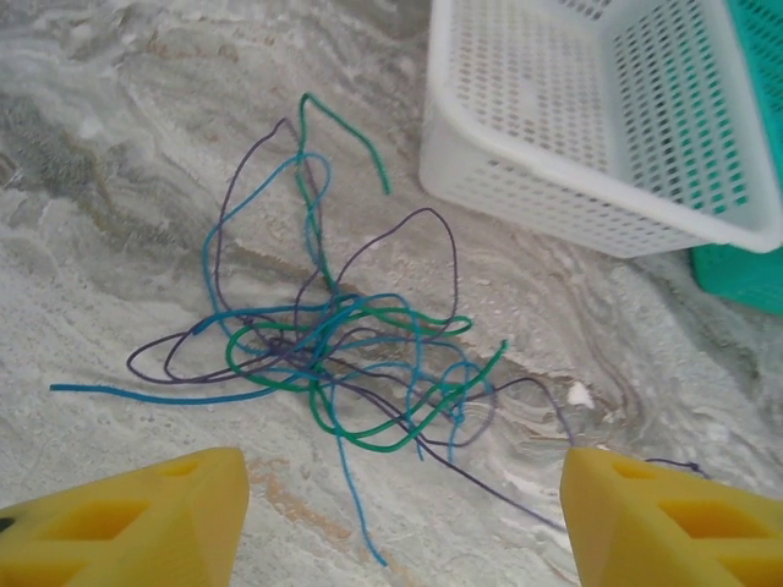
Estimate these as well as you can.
<question>To center the gripper on the teal basket at pixel (746, 278), go left or right?</question>
<answer>right</answer>
<question>In the wrist camera image, what side-to-side and up-down translation aligns the tool tip with the white basket at pixel (593, 122) in inches? Round it.</question>
<answer>right: 7 in, then up: 1 in</answer>
<question>What is the distance between the camera and the teal basket at pixel (746, 278) in inches? Round it.</question>
<answer>15 in</answer>
<question>Teleop check — nudging the hand 8 in forward, would it still be short of the white basket at pixel (593, 122)? (yes/no)</question>
<answer>yes</answer>
